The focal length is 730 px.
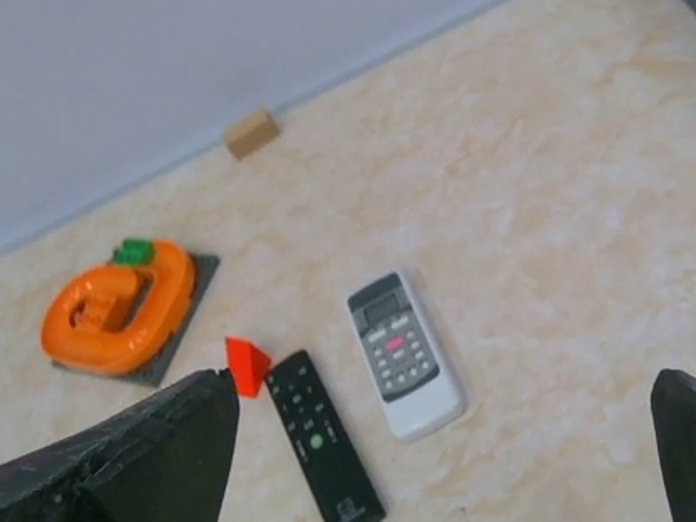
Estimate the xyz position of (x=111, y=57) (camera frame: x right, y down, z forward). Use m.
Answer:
(-0.217, -0.189, 0.718)

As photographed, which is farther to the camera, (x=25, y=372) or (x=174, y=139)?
(x=174, y=139)

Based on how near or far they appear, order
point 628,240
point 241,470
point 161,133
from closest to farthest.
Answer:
point 628,240 → point 241,470 → point 161,133

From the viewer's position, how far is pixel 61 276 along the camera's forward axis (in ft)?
2.543

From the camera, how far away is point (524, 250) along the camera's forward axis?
1.750 feet

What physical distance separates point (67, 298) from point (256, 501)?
0.291m

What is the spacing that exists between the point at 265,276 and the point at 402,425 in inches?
8.40

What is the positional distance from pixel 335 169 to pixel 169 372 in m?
0.229

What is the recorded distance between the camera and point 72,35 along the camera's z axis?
2.285 ft

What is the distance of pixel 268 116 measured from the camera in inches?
28.67

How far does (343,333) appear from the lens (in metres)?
0.569

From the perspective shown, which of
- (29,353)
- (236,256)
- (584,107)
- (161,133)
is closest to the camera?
(584,107)

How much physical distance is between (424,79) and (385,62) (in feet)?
0.198

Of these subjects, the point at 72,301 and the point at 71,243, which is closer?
the point at 72,301

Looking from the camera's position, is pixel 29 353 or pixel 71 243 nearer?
pixel 29 353

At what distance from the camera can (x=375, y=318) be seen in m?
0.541

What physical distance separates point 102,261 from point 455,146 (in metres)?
0.372

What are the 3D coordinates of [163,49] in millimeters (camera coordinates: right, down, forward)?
(-170, -198, 718)

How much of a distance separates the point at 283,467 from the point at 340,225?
0.704 feet

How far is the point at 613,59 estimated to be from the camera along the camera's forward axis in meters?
0.600

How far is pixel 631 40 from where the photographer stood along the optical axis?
60.3cm

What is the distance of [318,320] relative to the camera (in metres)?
0.587

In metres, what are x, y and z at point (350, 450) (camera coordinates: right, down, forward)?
(0.003, 0.131, 0.499)
